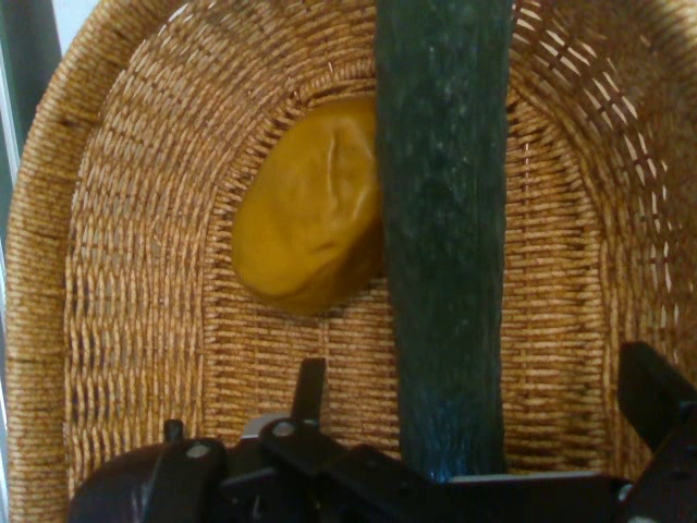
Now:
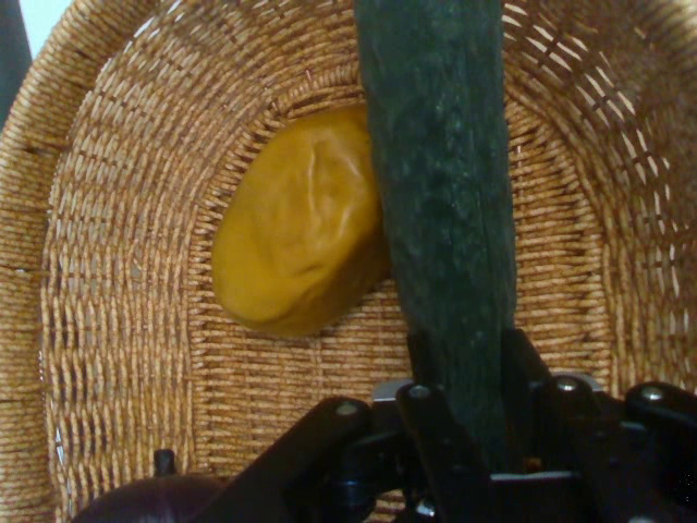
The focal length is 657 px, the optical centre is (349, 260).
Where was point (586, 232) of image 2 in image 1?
[586, 228]
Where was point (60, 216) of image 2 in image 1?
[88, 188]
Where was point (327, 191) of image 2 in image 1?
[344, 174]
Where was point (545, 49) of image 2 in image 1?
[556, 53]
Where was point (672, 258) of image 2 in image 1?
[666, 255]
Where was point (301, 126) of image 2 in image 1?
[321, 115]
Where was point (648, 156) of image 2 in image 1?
[648, 158]
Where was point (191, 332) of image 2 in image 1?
[205, 308]
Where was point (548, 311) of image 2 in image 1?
[547, 301]
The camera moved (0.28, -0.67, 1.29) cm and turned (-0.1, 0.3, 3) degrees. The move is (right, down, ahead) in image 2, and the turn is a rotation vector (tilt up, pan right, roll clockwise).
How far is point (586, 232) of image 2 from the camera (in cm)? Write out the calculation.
Match in image 1: (586, 228)
Lens distortion: small
Without the rotation = (586, 228) rotated by (0.1, -0.3, -3) degrees = (580, 215)
Disparity in y = 215 - 232 = -17 px
Pixels from centre = 215 - 260 = -45 px
Depth = (focal length * move down - pixels from centre * move ahead) / disparity = (657 * (-0.67) - (-45) * 1.29) / (-17) = (-440.19 - (-58.05)) / (-17) = -382.14 / (-17) = 22.5 cm
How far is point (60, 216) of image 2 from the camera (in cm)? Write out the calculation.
Match in image 1: (88, 188)
Lens distortion: small
Without the rotation = (88, 188) rotated by (0.1, -0.3, -3) degrees = (81, 201)
Disparity in x = 81 - 60 = 21 px
Pixels from centre = 81 - 349 = -268 px
Depth = (focal length * move right - pixels from centre * move ahead) / disparity = (657 * 0.28 - (-268) * 1.29) / 21 = (183.96 - (-345.72)) / 21 = 529.68 / 21 = 25.2 cm
